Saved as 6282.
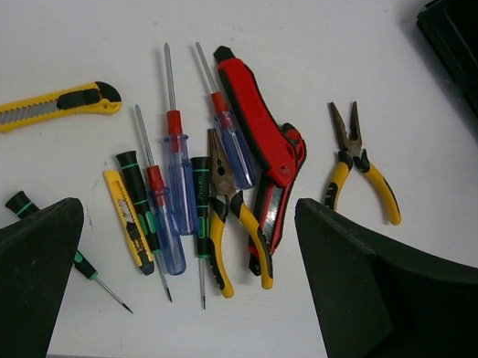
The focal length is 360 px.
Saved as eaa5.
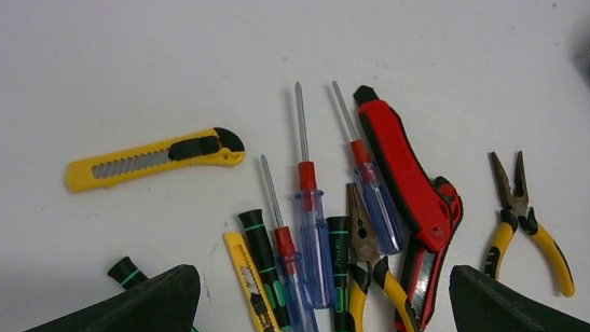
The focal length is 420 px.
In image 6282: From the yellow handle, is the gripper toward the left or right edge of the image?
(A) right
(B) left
(B) left
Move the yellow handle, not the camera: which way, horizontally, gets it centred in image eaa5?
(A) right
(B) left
(B) left
